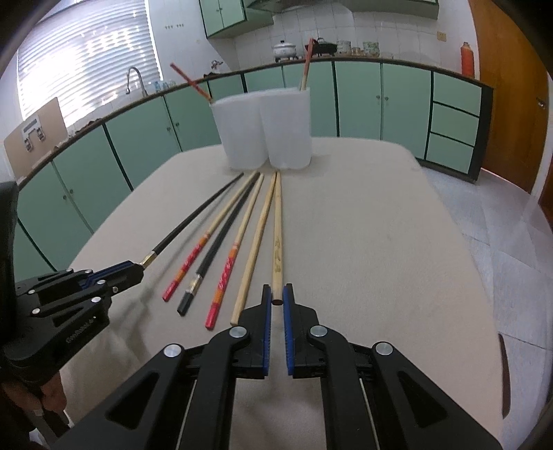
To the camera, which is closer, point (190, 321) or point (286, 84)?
point (190, 321)

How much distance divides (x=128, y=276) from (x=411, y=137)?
5.528 ft

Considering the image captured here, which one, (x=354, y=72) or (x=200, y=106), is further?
(x=200, y=106)

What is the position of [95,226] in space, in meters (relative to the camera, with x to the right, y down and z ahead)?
(-1.275, -0.063, 1.083)

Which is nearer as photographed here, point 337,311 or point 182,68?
point 337,311

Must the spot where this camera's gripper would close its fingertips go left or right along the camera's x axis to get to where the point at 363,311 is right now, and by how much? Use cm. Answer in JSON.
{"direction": "right", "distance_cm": 6.2}

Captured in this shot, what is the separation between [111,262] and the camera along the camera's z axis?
0.23 metres

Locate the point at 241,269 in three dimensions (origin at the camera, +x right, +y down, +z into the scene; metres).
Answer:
(-0.032, 0.030, 0.187)

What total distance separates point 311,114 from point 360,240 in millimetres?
1731

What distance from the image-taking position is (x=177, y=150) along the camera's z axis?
1420 mm

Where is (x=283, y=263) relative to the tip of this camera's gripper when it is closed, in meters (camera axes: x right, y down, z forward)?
(0.005, -0.012, 0.057)

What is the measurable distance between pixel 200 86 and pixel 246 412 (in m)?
1.94

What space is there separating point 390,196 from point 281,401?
0.801 feet

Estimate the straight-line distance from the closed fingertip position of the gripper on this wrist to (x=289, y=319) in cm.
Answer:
4.1

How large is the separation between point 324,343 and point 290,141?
0.912 feet

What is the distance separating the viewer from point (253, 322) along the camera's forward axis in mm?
86

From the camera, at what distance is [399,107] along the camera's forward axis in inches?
43.09

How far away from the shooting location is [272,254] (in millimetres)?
195

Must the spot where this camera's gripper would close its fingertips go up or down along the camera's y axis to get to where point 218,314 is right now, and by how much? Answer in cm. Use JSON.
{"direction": "down", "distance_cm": 2.5}

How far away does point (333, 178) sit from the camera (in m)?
0.28

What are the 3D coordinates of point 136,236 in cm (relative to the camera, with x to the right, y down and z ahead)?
(-20.3, 0.1, 25.7)

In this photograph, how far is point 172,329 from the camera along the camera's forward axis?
14.9 centimetres

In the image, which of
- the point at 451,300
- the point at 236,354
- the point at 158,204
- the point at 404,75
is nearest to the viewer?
the point at 236,354

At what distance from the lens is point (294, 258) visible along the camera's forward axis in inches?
7.42

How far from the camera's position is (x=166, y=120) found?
4.045 ft

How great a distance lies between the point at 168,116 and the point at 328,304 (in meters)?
1.66

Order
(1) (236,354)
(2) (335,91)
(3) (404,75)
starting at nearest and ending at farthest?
(1) (236,354)
(3) (404,75)
(2) (335,91)
